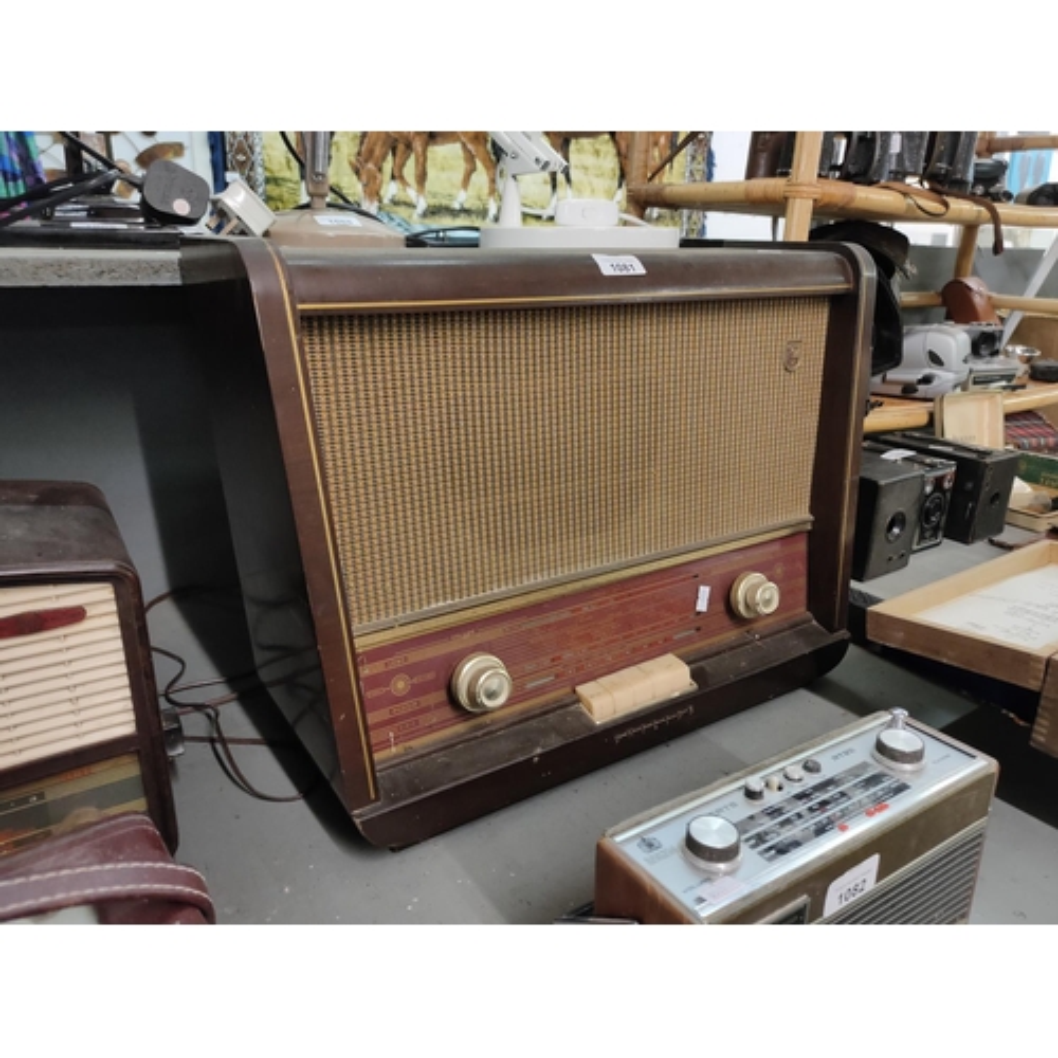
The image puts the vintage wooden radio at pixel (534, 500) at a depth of 92.4 centimeters.
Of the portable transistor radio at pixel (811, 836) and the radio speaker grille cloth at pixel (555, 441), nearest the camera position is the portable transistor radio.
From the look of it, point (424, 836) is 91.2 centimeters from the camera.
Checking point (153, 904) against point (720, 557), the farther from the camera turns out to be point (720, 557).
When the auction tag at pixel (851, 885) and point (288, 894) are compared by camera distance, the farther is point (288, 894).
